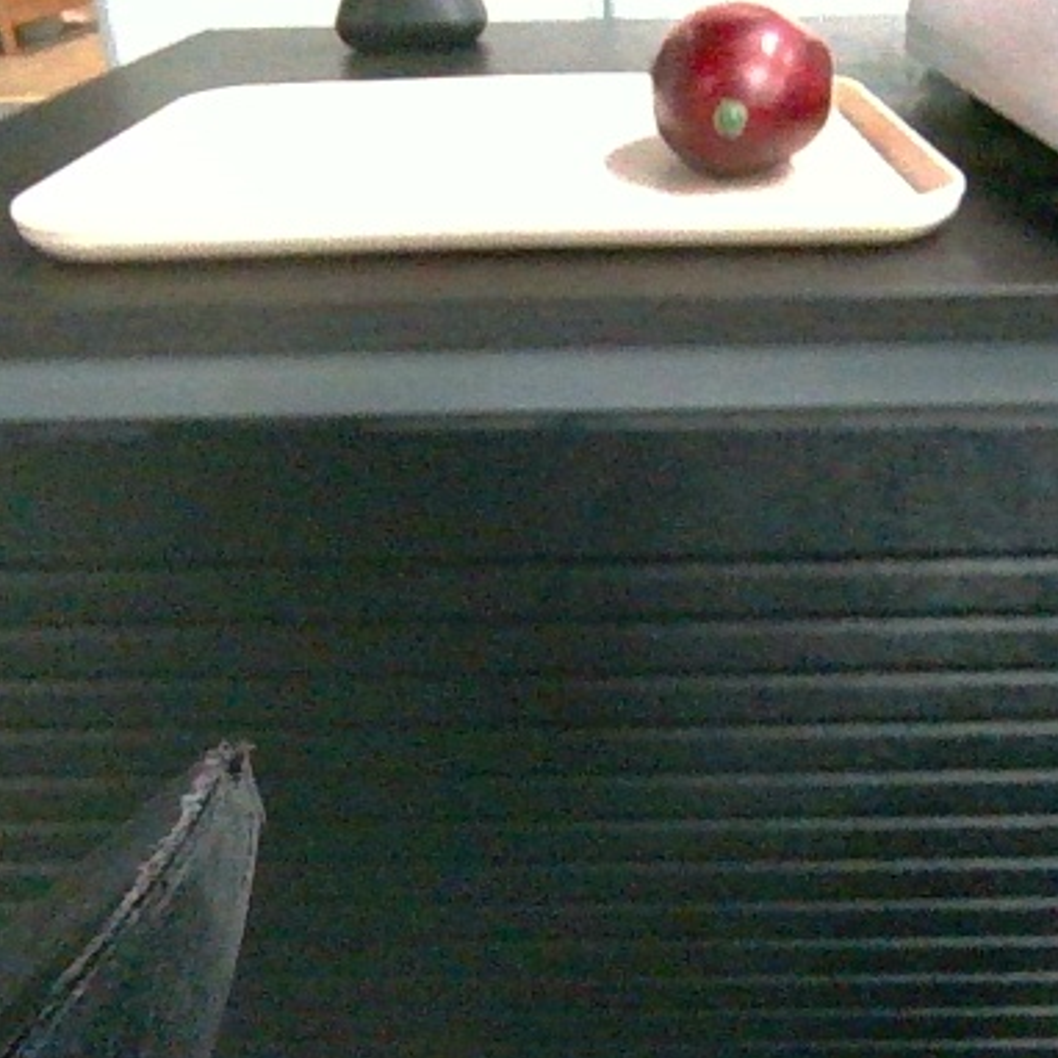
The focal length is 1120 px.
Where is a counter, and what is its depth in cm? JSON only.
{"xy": [516, 317], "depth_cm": 31.5}
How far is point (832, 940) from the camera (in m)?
0.42
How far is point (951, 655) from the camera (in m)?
0.36
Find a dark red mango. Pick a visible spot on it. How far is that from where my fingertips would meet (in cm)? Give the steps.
Where the fingertips would meet: pixel (696, 762), depth ≈ 10.0 cm
Dark red mango: pixel (740, 90), depth ≈ 36.6 cm
Ahead = object depth - fingertip depth = 36.6 - 10.0 = 26.6 cm
Right of the fingertips ≈ 3.8 cm
Down from the fingertips ≈ -16.1 cm
Total distance = sqrt(ahead^2 + right^2 + down^2) = sqrt(26.6^2 + 3.8^2 + (-16.1)^2) = 31.3 cm
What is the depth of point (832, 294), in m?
0.31
